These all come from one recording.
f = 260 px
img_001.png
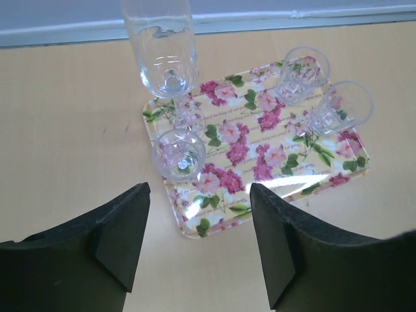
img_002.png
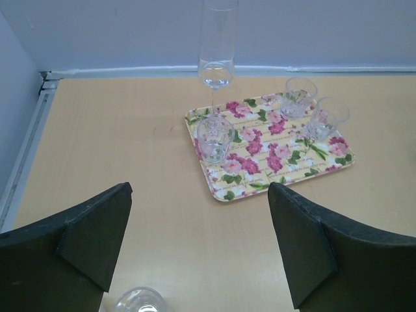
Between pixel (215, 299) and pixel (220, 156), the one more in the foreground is pixel (215, 299).
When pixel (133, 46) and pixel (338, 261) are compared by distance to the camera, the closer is pixel (338, 261).
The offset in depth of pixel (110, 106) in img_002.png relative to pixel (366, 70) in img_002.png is -12.8 cm.
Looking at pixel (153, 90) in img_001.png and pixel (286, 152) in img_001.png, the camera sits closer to pixel (153, 90) in img_001.png.
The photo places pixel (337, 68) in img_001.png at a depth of 42.8 cm.
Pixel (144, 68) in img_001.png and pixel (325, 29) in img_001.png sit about 37.4 cm from each other.
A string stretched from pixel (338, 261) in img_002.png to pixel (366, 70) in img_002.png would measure 75.6 cm.
